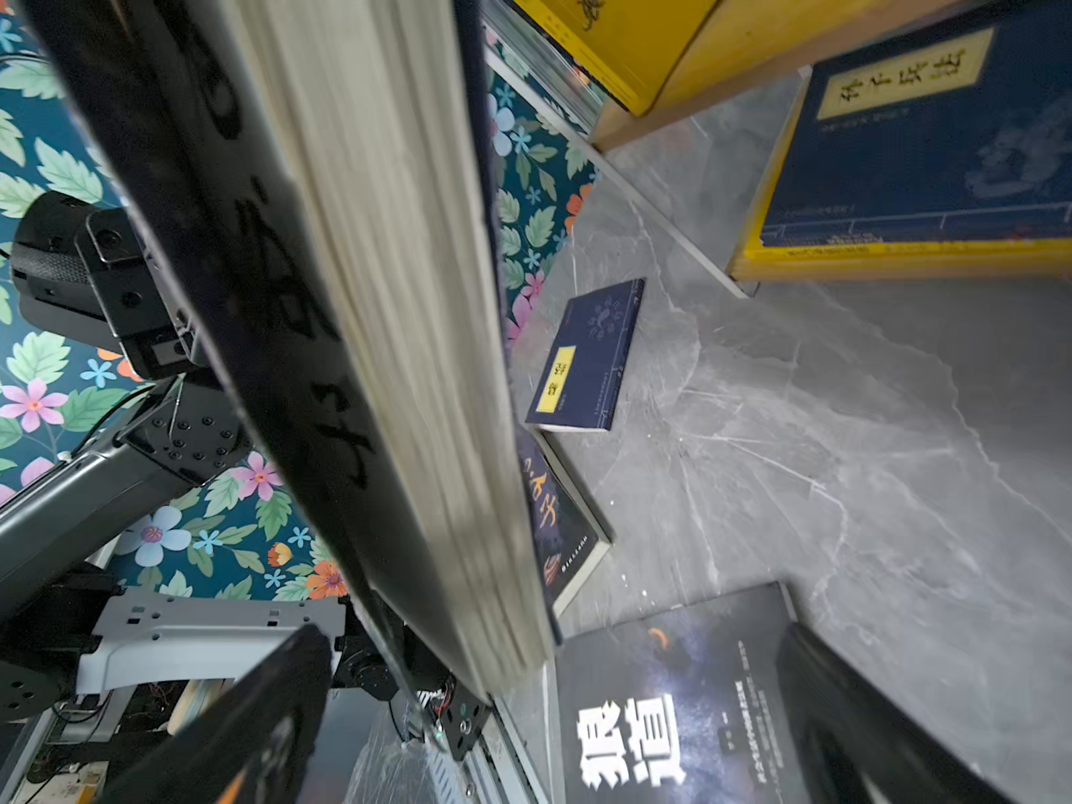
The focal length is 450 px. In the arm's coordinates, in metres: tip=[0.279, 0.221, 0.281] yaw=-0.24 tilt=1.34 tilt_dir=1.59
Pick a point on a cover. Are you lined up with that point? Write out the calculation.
Cover: at (672, 713)
Where the gripper would land, going straight down: (937, 752)
Offset right in the image ≈ -0.143 m
Offset up in the image ≈ 0.034 m
Image right, in the arm's axes = (cos(yaw), sin(yaw)) = (cos(-0.24), sin(-0.24)) = (0.971, -0.238)
Image up, in the arm's axes = (-sin(yaw), cos(yaw)) = (0.238, 0.971)
Move = offset right · image right + offset up · image up = -0.143 · (0.971, -0.238) + 0.034 · (0.238, 0.971) = (-0.131, 0.067) m
Goal = tip + move = (0.279, 0.221) + (-0.131, 0.067) = (0.148, 0.288) m
Length of the move = √((-0.131)² + 0.067²) = 0.147 m
Lined up (within 0.02 m)? 0.147 ≥ 0.02, so no
